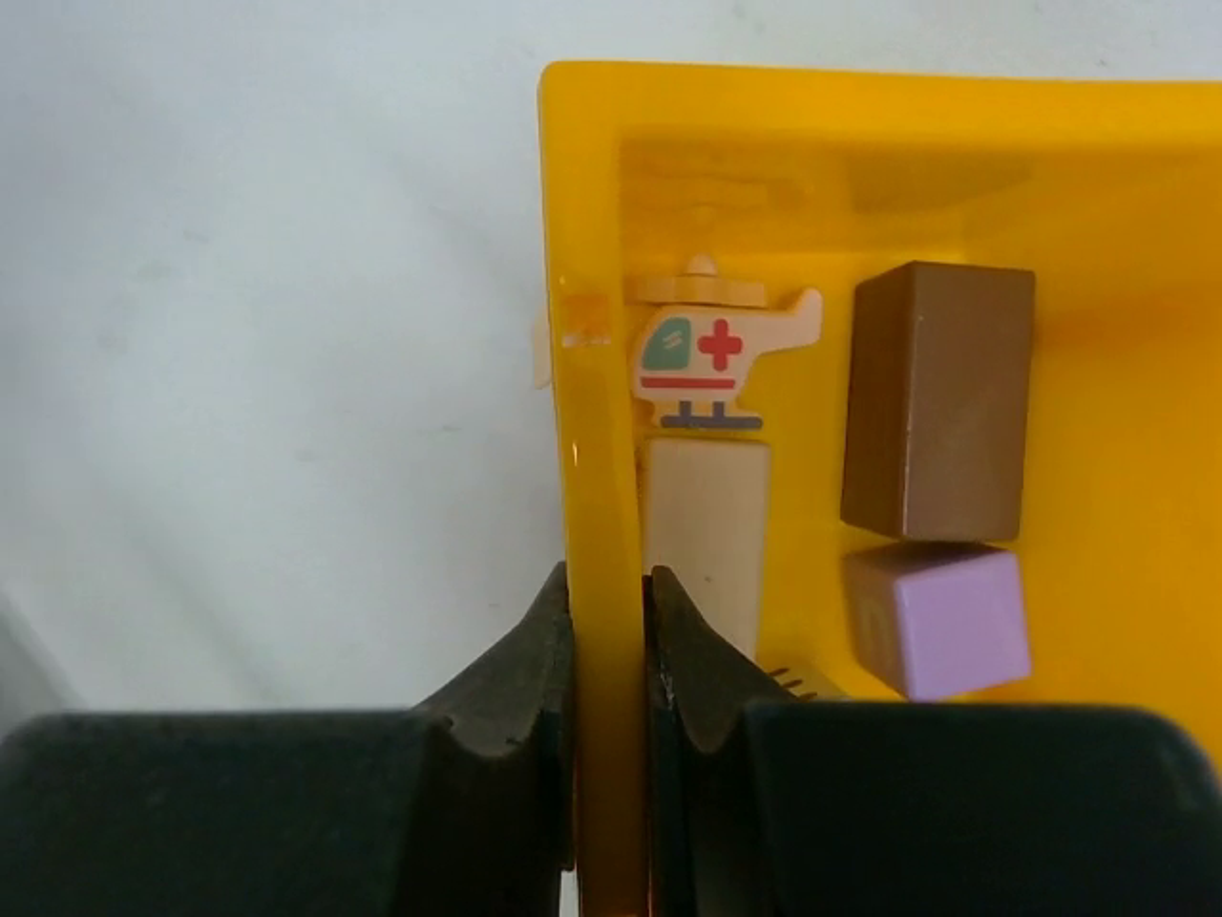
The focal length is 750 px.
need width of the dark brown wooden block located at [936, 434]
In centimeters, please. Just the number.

3.9

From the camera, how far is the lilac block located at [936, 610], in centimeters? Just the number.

17.5

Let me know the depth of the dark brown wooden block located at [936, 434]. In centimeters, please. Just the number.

16.9

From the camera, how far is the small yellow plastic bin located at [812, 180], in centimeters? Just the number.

12.7

